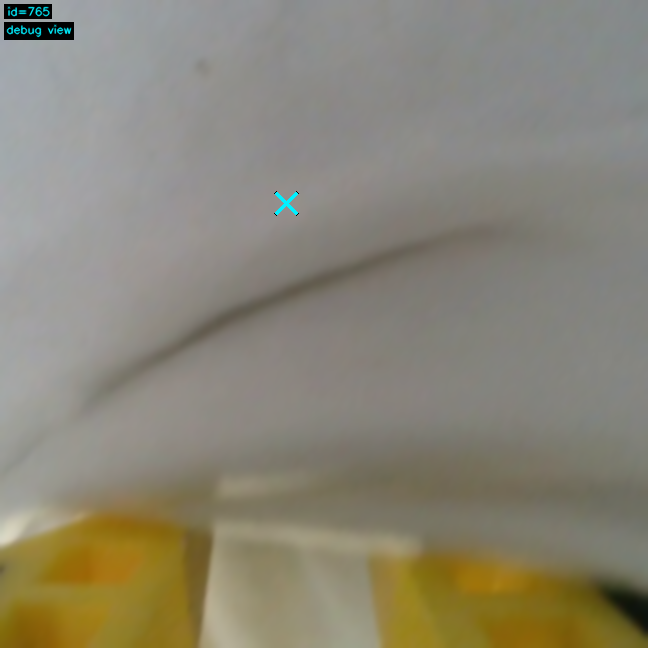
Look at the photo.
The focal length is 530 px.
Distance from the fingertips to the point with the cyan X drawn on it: 5.4 cm.
